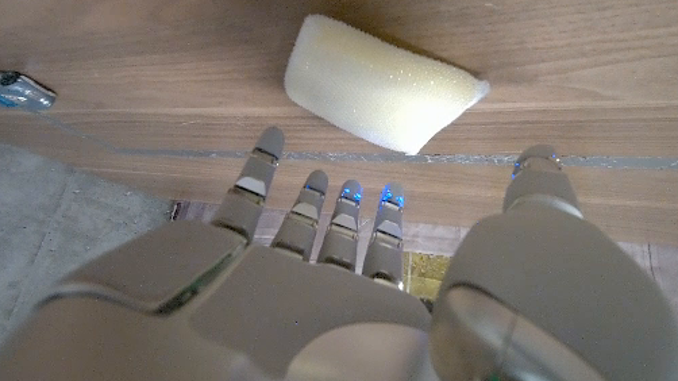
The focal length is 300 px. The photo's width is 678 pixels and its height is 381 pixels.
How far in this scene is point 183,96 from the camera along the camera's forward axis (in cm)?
26.1

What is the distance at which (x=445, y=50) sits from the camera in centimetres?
15.3

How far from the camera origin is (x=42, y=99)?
297 millimetres

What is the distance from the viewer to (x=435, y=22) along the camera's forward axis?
0.138 metres

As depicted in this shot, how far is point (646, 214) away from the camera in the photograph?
0.291 m

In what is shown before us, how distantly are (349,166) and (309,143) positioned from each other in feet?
0.190

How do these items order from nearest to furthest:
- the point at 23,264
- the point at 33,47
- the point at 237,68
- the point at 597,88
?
the point at 597,88 < the point at 237,68 < the point at 33,47 < the point at 23,264

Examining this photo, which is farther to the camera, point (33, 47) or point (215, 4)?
point (33, 47)

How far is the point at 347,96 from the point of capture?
0.567 ft

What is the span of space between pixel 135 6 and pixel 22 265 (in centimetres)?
59.9

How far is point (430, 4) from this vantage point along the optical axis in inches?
5.15

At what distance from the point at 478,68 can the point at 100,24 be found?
224 mm

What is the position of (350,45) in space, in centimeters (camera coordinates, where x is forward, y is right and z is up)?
(14.2, 0.6, 6.3)

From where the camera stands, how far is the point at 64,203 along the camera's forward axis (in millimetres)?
604

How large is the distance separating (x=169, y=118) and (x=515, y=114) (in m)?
0.301

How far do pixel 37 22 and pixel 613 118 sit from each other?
14.29 inches

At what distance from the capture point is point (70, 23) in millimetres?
202

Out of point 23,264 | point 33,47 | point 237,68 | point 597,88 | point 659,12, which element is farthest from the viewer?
point 23,264

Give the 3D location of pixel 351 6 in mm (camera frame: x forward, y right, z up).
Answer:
(141, 7, 80)

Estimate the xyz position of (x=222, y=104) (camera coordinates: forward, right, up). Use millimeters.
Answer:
(260, -95, 65)

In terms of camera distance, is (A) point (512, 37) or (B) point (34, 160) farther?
(B) point (34, 160)

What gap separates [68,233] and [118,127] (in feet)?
1.265

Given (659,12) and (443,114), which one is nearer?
(659,12)
